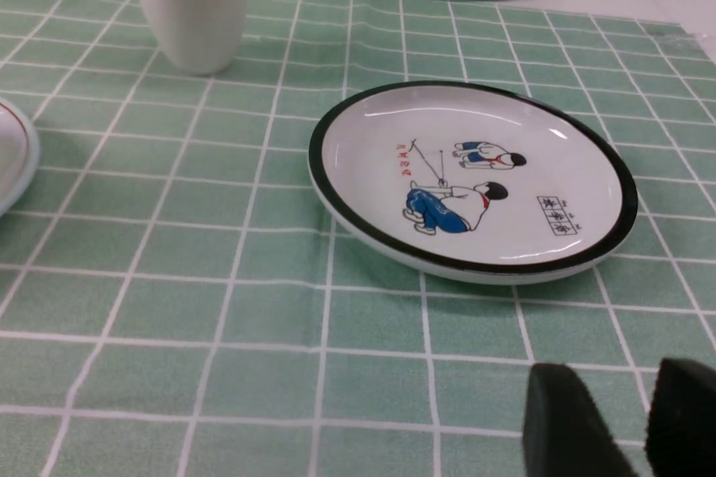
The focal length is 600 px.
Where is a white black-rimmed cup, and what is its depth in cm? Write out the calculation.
Location: (192, 33)
Opposite edges: (155, 37), (241, 37)
Span in the image = 241 - 155 = 86 px
Actual span ~ 5.8 cm
Distance = focal length * actual span / span in the image = 600 * 5.8 / 86 = 40.5 cm
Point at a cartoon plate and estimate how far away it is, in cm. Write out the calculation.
Location: (471, 179)
Opposite edges: (309, 149), (635, 217)
Span in the image = sqrt((635 - 309)**2 + (217 - 149)**2) = 333 px
Actual span ~ 18.7 cm
Distance = focal length * actual span / span in the image = 600 * 18.7 / 333 = 33.7 cm
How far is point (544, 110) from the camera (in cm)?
41.1
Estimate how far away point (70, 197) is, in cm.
32.9
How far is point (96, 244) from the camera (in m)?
0.305
